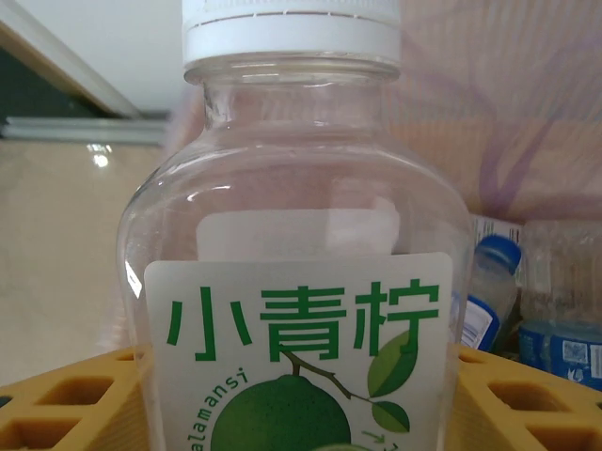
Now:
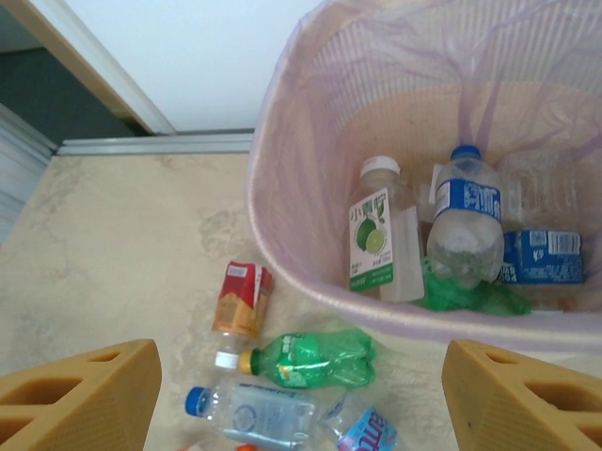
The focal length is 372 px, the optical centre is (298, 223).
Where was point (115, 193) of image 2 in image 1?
[62, 192]
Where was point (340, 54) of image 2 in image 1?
hidden
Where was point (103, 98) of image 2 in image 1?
[43, 71]
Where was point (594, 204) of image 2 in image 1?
out of view
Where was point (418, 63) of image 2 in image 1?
[425, 91]
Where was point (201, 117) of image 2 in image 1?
[163, 96]
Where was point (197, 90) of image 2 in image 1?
[151, 66]
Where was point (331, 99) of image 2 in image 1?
hidden
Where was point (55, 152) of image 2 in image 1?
[1, 135]
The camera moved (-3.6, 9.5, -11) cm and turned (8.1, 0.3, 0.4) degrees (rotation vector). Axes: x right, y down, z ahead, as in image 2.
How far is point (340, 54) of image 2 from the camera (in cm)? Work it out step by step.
Match in image 1: hidden, so can't triangulate
Depth ≈ 29.7 cm
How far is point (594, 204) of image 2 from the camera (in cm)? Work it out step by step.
Match in image 1: out of view, so can't triangulate
Depth ≈ 30.2 cm
